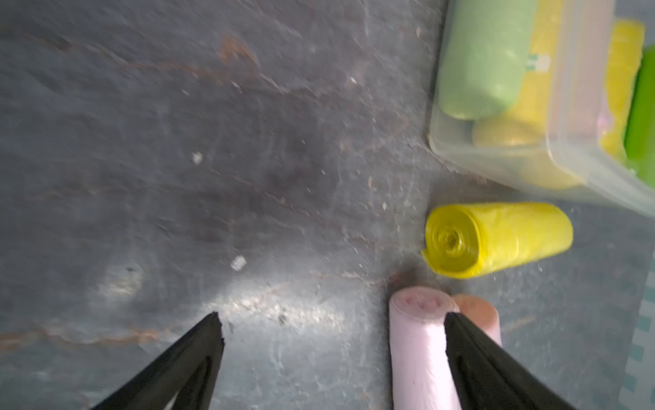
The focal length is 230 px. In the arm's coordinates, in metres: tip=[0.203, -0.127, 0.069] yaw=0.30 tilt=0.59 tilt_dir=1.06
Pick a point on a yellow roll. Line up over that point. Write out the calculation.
Yellow roll: at (481, 238)
Spot straight below the gripper: (291, 275)
Offset right in the image ≈ 0.115 m
Offset up in the image ≈ 0.020 m
Image right, in the arm's axes = (cos(yaw), sin(yaw)) = (cos(0.30), sin(0.30)) = (0.955, 0.296)
Image up, in the arm's axes = (-sin(yaw), cos(yaw)) = (-0.296, 0.955)
Move = offset right * image right + offset up * image up = 0.115 * (0.955, 0.296) + 0.020 * (-0.296, 0.955) = (0.104, 0.053) m
Goal = tip + move = (0.203, -0.127) + (0.104, 0.053) = (0.307, -0.074) m
Distance to move = sqrt(0.104^2 + 0.053^2) = 0.117 m
Lined up before the move (within 0.02 m)? 0.117 >= 0.02, so no
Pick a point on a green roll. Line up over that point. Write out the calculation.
Green roll: at (488, 41)
Spot straight below the gripper: (291, 275)
Offset right in the image ≈ 0.113 m
Offset up in the image ≈ 0.137 m
Image right, in the arm's axes = (cos(yaw), sin(yaw)) = (cos(0.30), sin(0.30)) = (0.955, 0.296)
Image up, in the arm's axes = (-sin(yaw), cos(yaw)) = (-0.296, 0.955)
Move = offset right * image right + offset up * image up = 0.113 * (0.955, 0.296) + 0.137 * (-0.296, 0.955) = (0.067, 0.164) m
Goal = tip + move = (0.203, -0.127) + (0.067, 0.164) = (0.270, 0.037) m
Distance to move = sqrt(0.067^2 + 0.164^2) = 0.177 m
Lined up before the move (within 0.02 m)? 0.177 >= 0.02, so no
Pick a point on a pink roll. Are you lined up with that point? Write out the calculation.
Pink roll: at (419, 306)
Spot straight below the gripper: (291, 275)
Offset right in the image ≈ 0.081 m
Offset up in the image ≈ -0.025 m
Image right, in the arm's axes = (cos(yaw), sin(yaw)) = (cos(0.30), sin(0.30)) = (0.955, 0.296)
Image up, in the arm's axes = (-sin(yaw), cos(yaw)) = (-0.296, 0.955)
Move = offset right * image right + offset up * image up = 0.081 * (0.955, 0.296) + (-0.025) * (-0.296, 0.955) = (0.085, 0.000) m
Goal = tip + move = (0.203, -0.127) + (0.085, 0.000) = (0.288, -0.127) m
Distance to move = sqrt(0.085^2 + 0.000^2) = 0.085 m
Lined up (within 0.02 m)? 0.085 >= 0.02, so no
